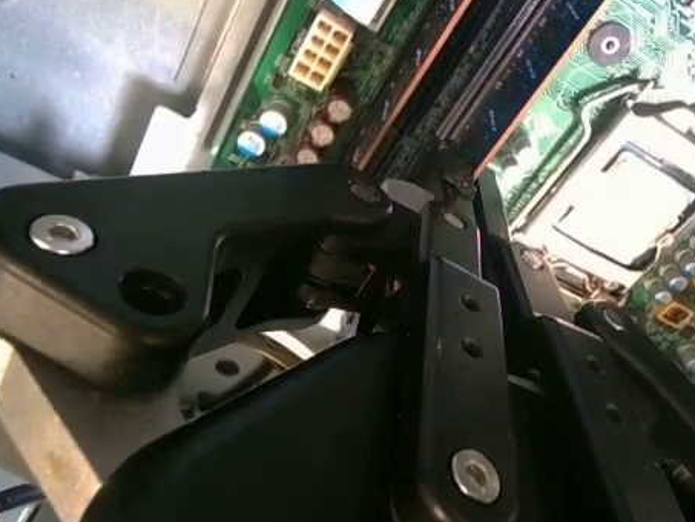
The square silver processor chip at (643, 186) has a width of 0.055 m.
